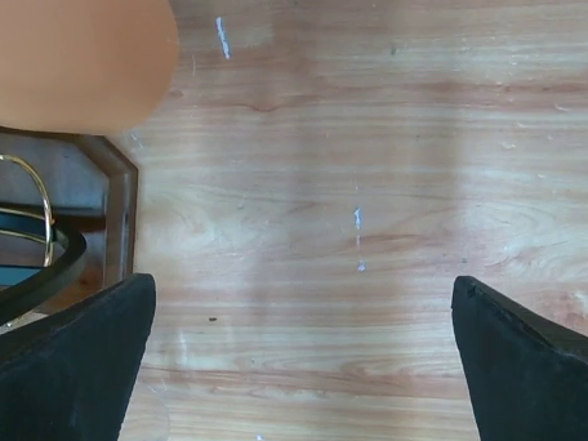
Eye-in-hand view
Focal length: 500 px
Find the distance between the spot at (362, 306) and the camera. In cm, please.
32.9 cm

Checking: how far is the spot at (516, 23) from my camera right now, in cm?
28.3 cm

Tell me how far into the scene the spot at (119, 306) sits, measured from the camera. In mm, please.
128 mm

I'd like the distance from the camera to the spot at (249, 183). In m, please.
0.334 m

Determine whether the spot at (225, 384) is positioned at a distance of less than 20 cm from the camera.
no

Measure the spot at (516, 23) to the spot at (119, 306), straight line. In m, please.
0.269 m

